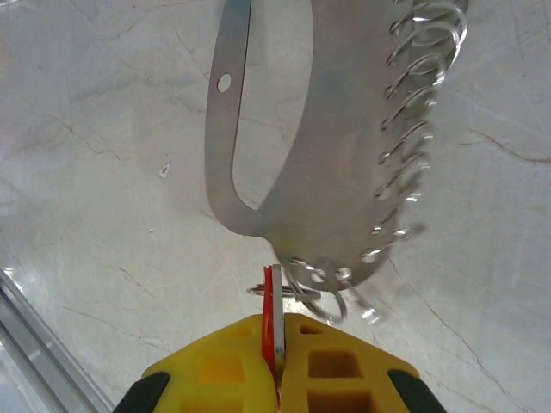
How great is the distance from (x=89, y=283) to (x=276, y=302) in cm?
19.5

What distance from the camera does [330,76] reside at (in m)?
0.129

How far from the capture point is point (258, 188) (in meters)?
0.150

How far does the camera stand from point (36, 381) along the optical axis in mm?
274

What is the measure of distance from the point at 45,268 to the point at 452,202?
0.889ft

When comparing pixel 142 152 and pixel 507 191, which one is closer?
pixel 507 191

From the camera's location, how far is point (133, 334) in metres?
0.204

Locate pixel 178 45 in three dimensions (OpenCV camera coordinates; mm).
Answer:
(-46, -80, 166)

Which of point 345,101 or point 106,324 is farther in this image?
point 106,324

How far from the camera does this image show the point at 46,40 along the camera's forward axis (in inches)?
8.77

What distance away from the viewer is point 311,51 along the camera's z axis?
132 millimetres

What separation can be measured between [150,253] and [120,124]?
0.248ft

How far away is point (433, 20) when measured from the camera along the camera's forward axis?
110 mm

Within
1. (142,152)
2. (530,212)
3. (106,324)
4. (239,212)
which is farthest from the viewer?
(106,324)

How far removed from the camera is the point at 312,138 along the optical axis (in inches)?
5.32

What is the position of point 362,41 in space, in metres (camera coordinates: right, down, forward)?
(0.033, -0.060, 0.122)

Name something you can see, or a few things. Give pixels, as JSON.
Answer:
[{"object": "keyring", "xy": [301, 155]}, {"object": "key", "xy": [257, 290]}]
